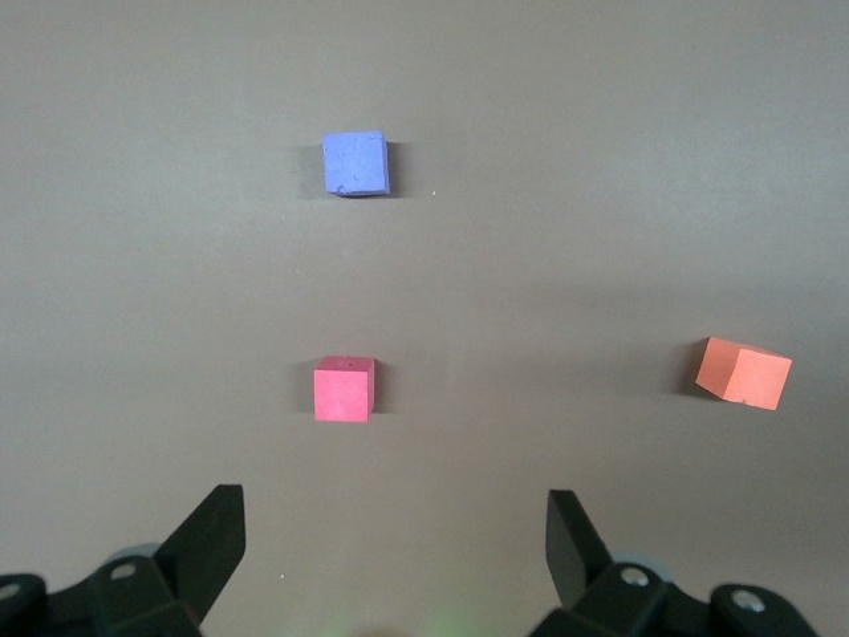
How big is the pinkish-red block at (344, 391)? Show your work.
Physical span ≈ 7.3 cm
Edge pixels: (344, 357), (344, 421)
Span in the image = 421 - 357 = 64 px
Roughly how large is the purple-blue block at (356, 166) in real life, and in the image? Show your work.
Physical span ≈ 6.3 cm
Edge pixels: (354, 131), (358, 195)
Span in the image = √((358 - 354)² + (195 - 131)²) = 64 px
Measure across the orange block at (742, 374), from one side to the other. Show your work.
Physical span ≈ 6.3 cm
Edge pixels: (734, 401), (751, 347)
Span in the image = √((751 - 734)² + (401 - 347)²) = 57 px
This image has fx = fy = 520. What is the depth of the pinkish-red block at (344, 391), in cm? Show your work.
Distance = focal length × physical span / span in the image = 520 × 7.3 / 64 = 59.3 cm
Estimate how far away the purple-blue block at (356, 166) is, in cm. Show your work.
Distance = focal length × physical span / span in the image = 520 × 6.3 / 64 = 51.2 cm
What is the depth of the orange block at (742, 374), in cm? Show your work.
Distance = focal length × physical span / span in the image = 520 × 6.3 / 57 = 57.5 cm
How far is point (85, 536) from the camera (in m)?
0.672
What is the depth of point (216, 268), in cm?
60.6
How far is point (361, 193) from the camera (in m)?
0.541
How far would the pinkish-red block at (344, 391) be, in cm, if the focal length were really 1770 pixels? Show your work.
Distance = focal length × physical span / span in the image = 1770 × 7.3 / 64 = 201.9 cm
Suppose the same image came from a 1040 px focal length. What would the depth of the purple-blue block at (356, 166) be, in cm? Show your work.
Distance = focal length × physical span / span in the image = 1040 × 6.3 / 64 = 102.4 cm
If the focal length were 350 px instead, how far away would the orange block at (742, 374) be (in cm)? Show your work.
Distance = focal length × physical span / span in the image = 350 × 6.3 / 57 = 38.7 cm
